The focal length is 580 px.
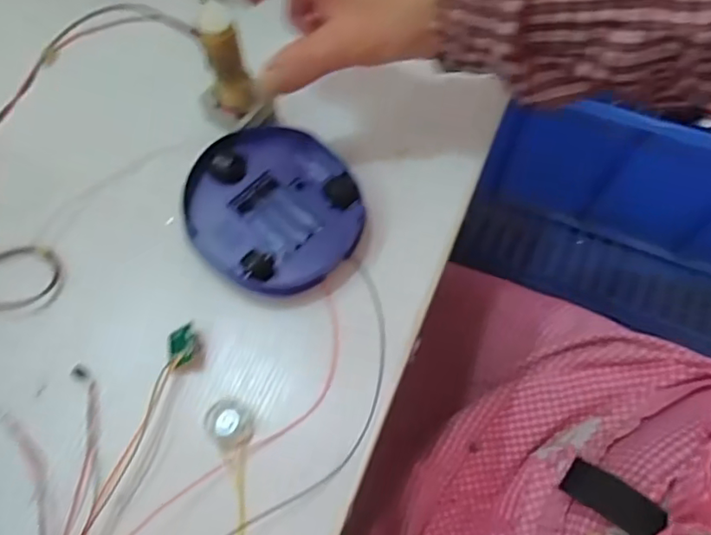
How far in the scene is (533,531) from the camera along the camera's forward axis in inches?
16.17

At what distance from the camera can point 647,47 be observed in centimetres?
31.0

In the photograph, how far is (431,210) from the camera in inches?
15.24

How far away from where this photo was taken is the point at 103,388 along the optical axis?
345mm

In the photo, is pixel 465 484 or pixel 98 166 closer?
pixel 98 166

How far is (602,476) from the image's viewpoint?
354mm

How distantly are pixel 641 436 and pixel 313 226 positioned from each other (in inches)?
10.57

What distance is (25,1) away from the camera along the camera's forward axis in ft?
1.53

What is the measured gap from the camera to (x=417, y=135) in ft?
1.37

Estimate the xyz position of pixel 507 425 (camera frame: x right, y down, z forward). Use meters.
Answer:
(0.129, 0.134, 0.494)

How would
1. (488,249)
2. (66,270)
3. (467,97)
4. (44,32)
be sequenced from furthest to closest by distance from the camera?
(488,249) > (44,32) > (467,97) > (66,270)

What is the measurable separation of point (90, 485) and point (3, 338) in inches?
4.12

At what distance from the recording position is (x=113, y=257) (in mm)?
376

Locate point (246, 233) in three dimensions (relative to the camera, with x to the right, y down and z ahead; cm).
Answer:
(-6.9, -2.1, 36.7)

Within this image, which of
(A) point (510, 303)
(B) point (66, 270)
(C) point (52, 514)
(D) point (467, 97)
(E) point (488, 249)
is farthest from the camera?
(E) point (488, 249)

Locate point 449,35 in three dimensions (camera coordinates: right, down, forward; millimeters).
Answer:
(51, -125, 317)

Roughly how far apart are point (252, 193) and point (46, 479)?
20.3 centimetres

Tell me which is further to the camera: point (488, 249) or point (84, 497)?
point (488, 249)

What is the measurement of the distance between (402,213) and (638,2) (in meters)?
0.17

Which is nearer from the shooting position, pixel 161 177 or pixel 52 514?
pixel 52 514

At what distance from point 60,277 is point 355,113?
8.90 inches

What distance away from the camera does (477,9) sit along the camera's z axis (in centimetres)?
30.9

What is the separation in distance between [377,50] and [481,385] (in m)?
0.32
